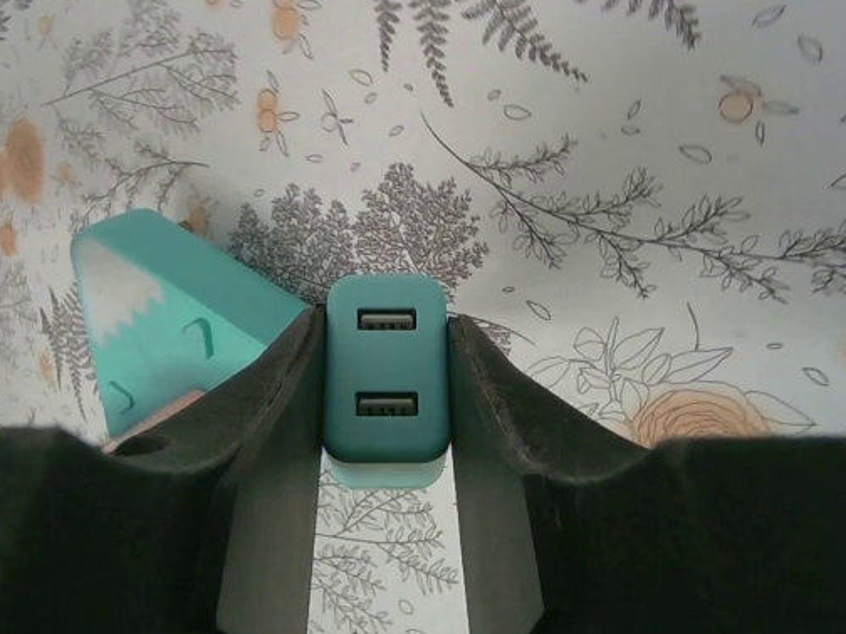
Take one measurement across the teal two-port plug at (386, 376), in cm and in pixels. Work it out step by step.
Real span: about 4.4 cm
Endpoints: (386, 275), (386, 485)
Apparent span = 485 - 275 = 210 px
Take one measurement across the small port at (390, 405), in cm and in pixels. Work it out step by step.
Real span: about 1.2 cm
Endpoints: (356, 405), (417, 405)
Apparent span = 417 - 356 = 61 px
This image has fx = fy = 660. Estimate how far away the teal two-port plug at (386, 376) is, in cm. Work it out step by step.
Depth = focal length * real span / apparent span = 660 * 4.4 / 210 = 13.8 cm
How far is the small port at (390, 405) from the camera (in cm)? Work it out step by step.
Depth = focal length * real span / apparent span = 660 * 1.2 / 61 = 13.0 cm
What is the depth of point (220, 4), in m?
0.262
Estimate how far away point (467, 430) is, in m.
0.090
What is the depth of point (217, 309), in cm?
23.3
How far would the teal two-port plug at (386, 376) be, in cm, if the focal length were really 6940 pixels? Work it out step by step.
Depth = focal length * real span / apparent span = 6940 * 4.4 / 210 = 145.4 cm
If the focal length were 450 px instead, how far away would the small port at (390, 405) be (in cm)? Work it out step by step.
Depth = focal length * real span / apparent span = 450 * 1.2 / 61 = 8.9 cm
